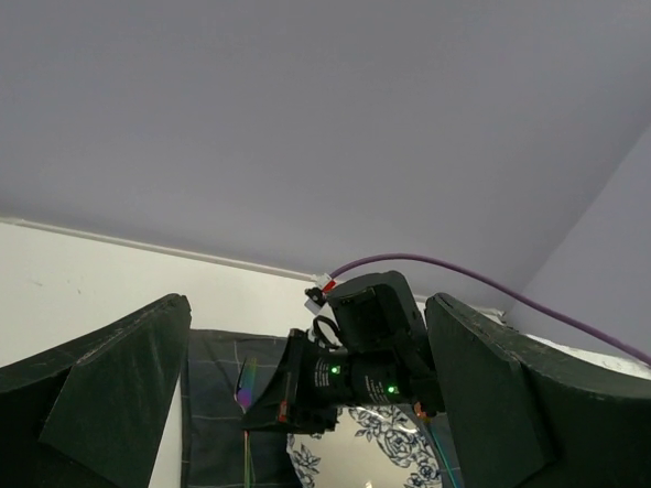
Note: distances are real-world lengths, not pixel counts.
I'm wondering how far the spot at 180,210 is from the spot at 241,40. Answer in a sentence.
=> It comes to 30.2 centimetres.
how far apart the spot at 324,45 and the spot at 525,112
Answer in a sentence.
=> I'd say 40.7 centimetres.
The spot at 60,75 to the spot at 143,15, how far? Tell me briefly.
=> approx 14.7 centimetres
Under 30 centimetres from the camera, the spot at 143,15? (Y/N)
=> N
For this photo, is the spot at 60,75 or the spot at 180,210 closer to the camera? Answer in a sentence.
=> The spot at 60,75 is closest.
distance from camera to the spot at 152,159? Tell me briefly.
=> About 69.9 centimetres from the camera.
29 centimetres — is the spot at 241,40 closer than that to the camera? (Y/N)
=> N
